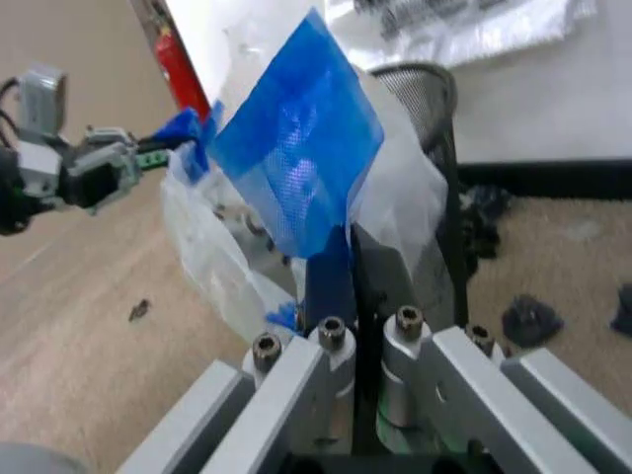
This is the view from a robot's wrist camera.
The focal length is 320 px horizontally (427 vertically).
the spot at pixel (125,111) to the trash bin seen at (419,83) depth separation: 1647 mm
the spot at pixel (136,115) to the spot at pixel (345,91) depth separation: 1884 mm
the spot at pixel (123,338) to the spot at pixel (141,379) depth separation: 138 mm
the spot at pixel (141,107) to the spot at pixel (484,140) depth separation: 1489 mm
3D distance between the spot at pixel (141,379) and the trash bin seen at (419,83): 665 mm
